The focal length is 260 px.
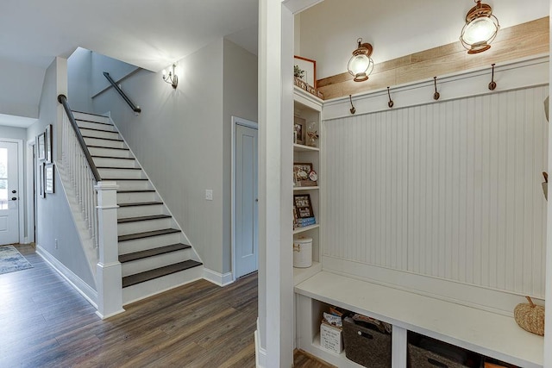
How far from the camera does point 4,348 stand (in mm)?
1868

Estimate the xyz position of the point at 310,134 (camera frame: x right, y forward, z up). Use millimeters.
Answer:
(280, 2150, 412)

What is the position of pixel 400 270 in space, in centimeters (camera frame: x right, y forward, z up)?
(87, 183, -60)

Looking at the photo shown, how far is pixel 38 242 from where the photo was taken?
4.32 metres

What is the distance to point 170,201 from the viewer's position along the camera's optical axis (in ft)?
12.0

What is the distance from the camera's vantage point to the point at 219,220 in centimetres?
302

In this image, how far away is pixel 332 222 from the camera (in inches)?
84.3

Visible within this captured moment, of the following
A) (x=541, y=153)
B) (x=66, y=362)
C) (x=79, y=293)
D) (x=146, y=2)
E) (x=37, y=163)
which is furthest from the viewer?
(x=37, y=163)

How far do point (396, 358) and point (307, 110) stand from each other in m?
1.78

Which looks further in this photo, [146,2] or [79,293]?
[79,293]

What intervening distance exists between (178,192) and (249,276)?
145cm

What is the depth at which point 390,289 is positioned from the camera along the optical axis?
1825 mm

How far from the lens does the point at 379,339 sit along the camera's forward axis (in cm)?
152

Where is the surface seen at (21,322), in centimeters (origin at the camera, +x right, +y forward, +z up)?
(-215, 221, -117)

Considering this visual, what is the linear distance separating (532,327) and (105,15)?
387 cm

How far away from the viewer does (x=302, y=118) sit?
2211 mm

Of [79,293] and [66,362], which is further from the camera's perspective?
[79,293]

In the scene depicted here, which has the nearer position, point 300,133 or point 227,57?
point 300,133

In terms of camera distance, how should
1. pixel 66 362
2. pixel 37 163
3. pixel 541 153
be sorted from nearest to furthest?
pixel 541 153
pixel 66 362
pixel 37 163

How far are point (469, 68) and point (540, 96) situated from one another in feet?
1.27

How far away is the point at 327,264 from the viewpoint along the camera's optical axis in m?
2.15

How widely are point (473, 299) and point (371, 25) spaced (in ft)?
6.51

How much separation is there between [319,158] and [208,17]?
1767 millimetres
